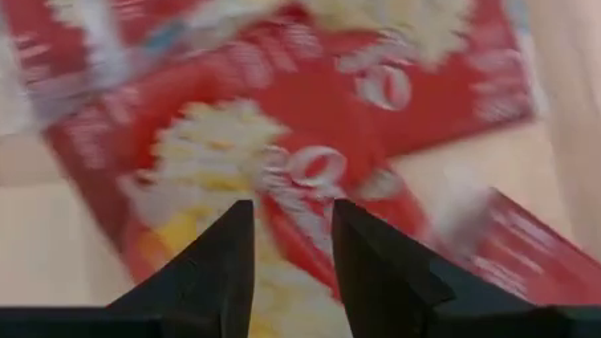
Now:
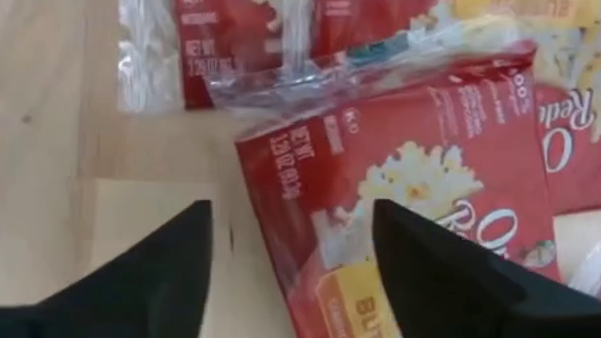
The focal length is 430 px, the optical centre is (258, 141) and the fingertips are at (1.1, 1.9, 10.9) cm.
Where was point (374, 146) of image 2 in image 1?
[160, 112]
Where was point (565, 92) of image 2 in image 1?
[378, 32]
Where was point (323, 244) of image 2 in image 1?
[135, 204]
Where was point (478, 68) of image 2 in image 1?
[262, 30]
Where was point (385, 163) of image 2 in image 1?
[175, 125]
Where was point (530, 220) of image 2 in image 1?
[353, 153]
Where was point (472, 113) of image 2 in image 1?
[256, 67]
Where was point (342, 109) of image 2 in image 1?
[121, 87]
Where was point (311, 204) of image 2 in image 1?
[114, 171]
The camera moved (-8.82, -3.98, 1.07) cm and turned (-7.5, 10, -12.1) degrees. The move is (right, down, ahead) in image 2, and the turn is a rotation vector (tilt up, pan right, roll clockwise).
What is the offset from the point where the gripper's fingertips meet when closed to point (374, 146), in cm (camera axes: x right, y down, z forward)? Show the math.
In image 1: (160, 112)
Lens distortion: small
Without the rotation = (160, 112) rotated by (7.5, -10, 12.1) degrees = (90, 22)
Disparity in x = 90 - 374 = -284 px
Pixels from centre = 90 - 258 = -168 px
Depth = (focal length * move right - pixels from centre * move ahead) / disparity = (430 * (-8.82) - (-168) * 1.07) / (-284) = (-3792.6 - (-179.76)) / (-284) = -3612.84 / (-284) = 12.7 cm
Right of the camera = (x - centre x) * depth / focal length = (374 - 258) * 12.7 / 430 = 3.4 cm
Down from the camera = (y - centre y) * depth / focal length = (146 - 141) * 12.7 / 430 = 0.1 cm
From the fingertips = (right, down, depth) - fingertips = (3.4, 0.1, 12.7) - (1.1, 1.9, 10.9) = (2.3, -1.8, 1.8) cm
Is that point where the fingertips would close? no
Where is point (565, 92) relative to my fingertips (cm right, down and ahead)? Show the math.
In image 1: (378, 32)
Lens distortion: small
Without the rotation = (378, 32) rotated by (7.5, -10, 12.1) degrees = (329, -4)
Disparity in x = 329 - 565 = -236 px
Pixels from centre = 329 - 258 = 71 px
Depth = (focal length * move right - pixels from centre * move ahead) / disparity = (430 * (-8.82) - 71 * 1.07) / (-236) = (-3792.6 - 75.97) / (-236) = -3868.57 / (-236) = 16.4 cm
Right of the camera: about 11.9 cm
Down from the camera: about -1.9 cm
From the fingertips = (right, down, depth) - fingertips = (11.9, -1.9, 16.4) - (1.1, 1.9, 10.9) = (10.8, -3.8, 5.5) cm
Is that point where the fingertips would close? no
